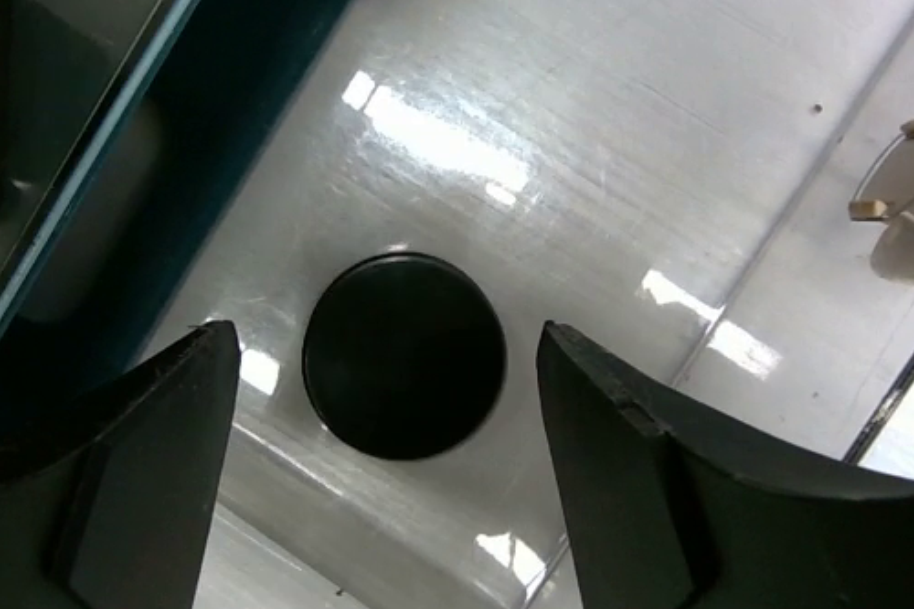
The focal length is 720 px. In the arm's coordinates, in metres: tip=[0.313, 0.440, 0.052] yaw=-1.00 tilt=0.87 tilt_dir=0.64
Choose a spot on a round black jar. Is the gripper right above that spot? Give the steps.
Round black jar: at (404, 353)
Spot straight below the gripper: (400, 320)
Error right in the picture ≈ 0.000 m
Error up in the picture ≈ -0.009 m
Picture right, in the arm's axes = (cos(yaw), sin(yaw)) = (cos(-1.00), sin(-1.00)) = (0.540, -0.841)
Picture up, in the arm's axes = (-sin(yaw), cos(yaw)) = (0.841, 0.540)
Move = error right * picture right + error up * picture up = 0.000 * (0.540, -0.841) + (-0.009) * (0.841, 0.540) = (-0.008, -0.005) m
Goal = tip + move = (0.313, 0.440) + (-0.008, -0.005) = (0.305, 0.435) m
Distance to move = sqrt((-0.008)^2 + (-0.005)^2) = 0.009 m
Lined up (within 0.02 m)? 0.009 < 0.02, so yes
